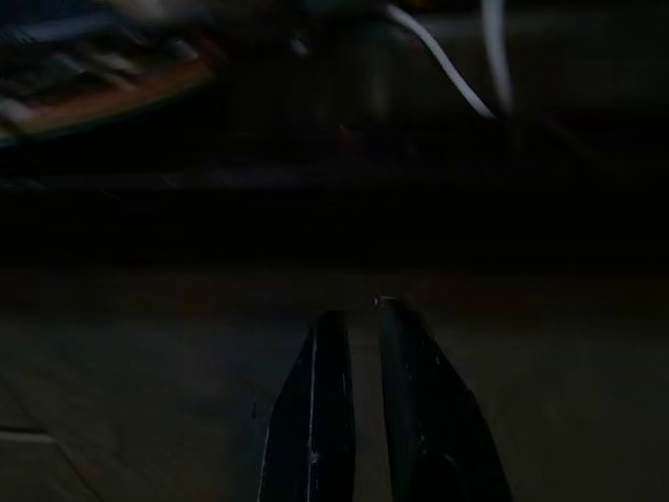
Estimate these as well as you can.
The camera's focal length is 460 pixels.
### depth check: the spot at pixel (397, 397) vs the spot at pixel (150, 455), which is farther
The spot at pixel (150, 455).

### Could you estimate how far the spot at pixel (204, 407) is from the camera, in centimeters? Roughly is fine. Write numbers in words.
Thirty-three centimetres.

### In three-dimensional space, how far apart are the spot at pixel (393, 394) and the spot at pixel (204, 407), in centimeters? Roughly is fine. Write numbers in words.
Twenty-nine centimetres.

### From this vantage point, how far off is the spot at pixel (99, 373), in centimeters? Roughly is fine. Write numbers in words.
Thirty-two centimetres.

